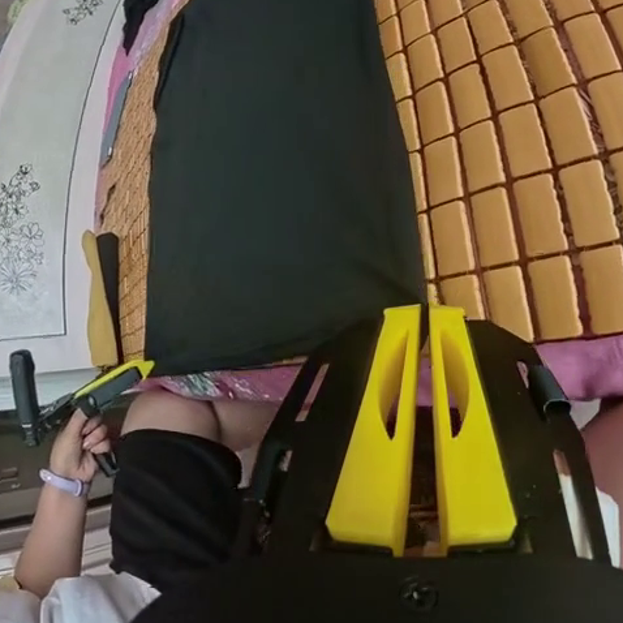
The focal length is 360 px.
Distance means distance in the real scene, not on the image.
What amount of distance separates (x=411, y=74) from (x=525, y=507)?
0.238 metres

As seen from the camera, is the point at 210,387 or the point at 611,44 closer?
the point at 611,44

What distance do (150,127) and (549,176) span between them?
74.4 cm

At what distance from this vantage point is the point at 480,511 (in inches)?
2.15

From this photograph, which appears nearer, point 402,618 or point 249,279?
point 402,618

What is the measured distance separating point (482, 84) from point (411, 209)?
0.267 ft

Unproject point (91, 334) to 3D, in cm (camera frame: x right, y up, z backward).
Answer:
(-55.0, -5.4, -85.1)

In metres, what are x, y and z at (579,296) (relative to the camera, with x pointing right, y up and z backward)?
(0.113, 0.007, -0.127)

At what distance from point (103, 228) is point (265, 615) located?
1.176m

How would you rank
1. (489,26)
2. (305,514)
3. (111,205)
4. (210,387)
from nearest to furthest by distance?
(305,514) < (489,26) < (210,387) < (111,205)

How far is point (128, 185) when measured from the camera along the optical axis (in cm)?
77.6

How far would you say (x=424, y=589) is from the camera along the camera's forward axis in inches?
1.71

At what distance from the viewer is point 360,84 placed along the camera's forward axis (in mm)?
226

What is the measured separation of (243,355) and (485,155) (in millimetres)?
264

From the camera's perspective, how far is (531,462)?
59 millimetres

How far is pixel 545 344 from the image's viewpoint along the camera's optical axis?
5.78 inches

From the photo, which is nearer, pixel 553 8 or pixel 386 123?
pixel 553 8

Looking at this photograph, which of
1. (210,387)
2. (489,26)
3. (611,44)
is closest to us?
(611,44)

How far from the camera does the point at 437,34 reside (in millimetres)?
180

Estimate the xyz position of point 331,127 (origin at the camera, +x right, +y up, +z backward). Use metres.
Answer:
(0.009, 0.132, -0.247)

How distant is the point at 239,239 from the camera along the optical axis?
34.1 centimetres

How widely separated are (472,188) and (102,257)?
0.835 m

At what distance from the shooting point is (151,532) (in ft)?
1.315
